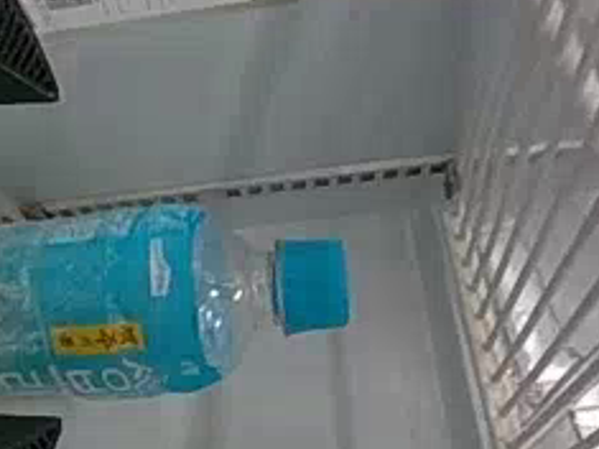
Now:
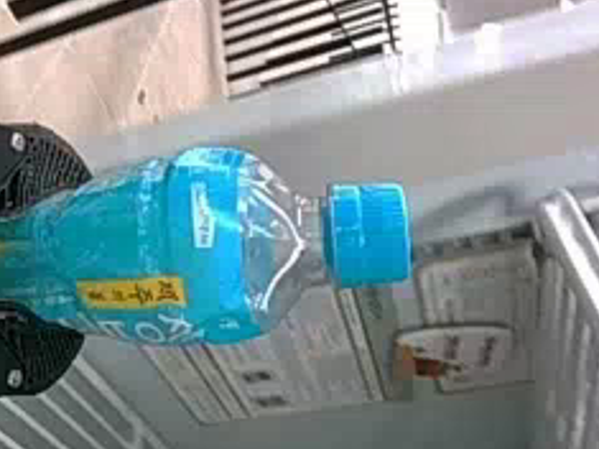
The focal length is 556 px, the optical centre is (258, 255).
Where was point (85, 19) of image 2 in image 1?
out of view
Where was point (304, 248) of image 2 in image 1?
moved
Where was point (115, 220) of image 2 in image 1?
moved
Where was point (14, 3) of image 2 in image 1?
out of view
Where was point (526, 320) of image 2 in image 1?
out of view
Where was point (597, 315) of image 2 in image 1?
out of view
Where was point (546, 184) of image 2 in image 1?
out of view
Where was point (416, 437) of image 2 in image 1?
[304, 99]
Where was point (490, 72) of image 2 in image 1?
out of view
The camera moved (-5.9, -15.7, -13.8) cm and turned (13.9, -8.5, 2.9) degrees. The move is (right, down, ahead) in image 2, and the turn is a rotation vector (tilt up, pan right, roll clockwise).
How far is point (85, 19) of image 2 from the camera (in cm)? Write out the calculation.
Match in image 1: out of view, so can't triangulate
Depth by eye ≈ 100.9 cm
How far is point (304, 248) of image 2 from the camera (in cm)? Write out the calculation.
Match in image 1: it moved, so can't triangulate
Depth by eye ≈ 11.9 cm
